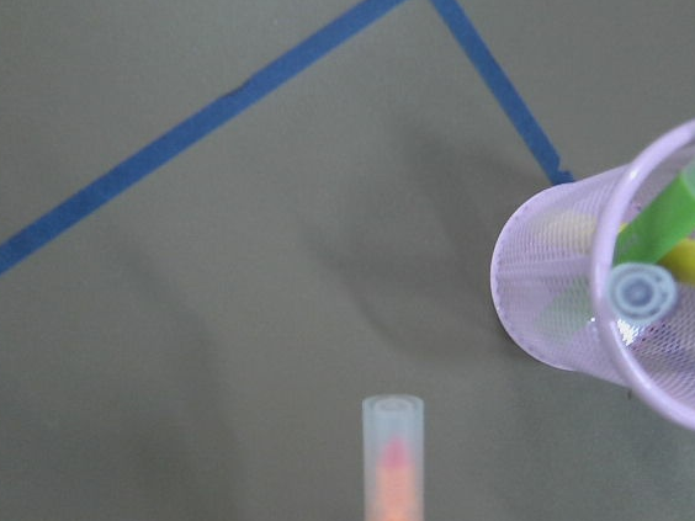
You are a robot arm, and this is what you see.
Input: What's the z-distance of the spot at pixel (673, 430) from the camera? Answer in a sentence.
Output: I'd say 0.259 m.
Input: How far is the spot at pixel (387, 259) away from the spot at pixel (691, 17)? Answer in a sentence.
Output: It's about 0.182 m.
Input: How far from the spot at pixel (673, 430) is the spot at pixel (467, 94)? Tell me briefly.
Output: About 0.180 m, straight-line.
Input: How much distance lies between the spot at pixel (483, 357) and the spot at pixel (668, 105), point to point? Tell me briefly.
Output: About 0.145 m.
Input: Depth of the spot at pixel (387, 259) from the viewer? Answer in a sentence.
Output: That's 0.250 m.
